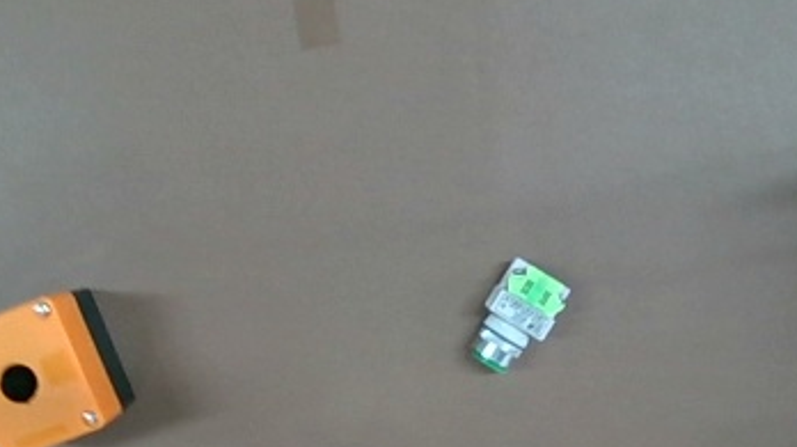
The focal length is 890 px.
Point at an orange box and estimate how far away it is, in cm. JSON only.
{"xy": [35, 374], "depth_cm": 48.6}
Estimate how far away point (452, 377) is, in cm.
54.6
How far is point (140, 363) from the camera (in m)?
0.542
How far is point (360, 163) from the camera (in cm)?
52.6
